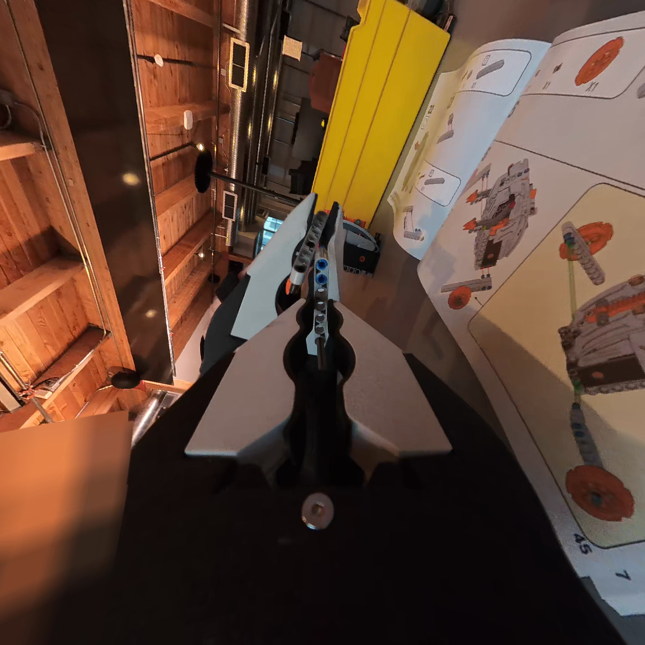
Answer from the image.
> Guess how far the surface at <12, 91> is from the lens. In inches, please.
About 87.1 inches
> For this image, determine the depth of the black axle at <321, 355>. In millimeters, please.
About 146 millimeters
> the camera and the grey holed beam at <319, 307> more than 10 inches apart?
No
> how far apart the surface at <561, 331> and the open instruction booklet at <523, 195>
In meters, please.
About 0.065 meters
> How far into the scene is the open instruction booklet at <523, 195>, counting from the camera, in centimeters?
About 12.0 centimeters
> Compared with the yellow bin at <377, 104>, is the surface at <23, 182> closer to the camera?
No
